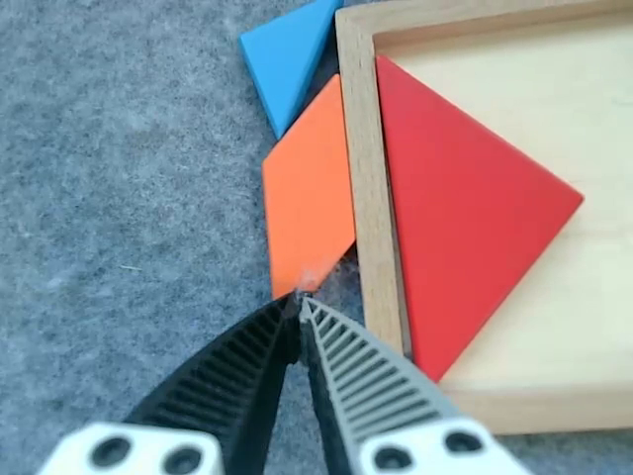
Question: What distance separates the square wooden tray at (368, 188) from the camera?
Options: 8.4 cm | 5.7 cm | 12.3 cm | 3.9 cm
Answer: 12.3 cm

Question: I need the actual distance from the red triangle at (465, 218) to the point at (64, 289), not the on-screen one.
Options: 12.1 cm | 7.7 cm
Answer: 12.1 cm

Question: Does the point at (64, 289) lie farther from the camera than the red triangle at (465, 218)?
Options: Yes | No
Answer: Yes

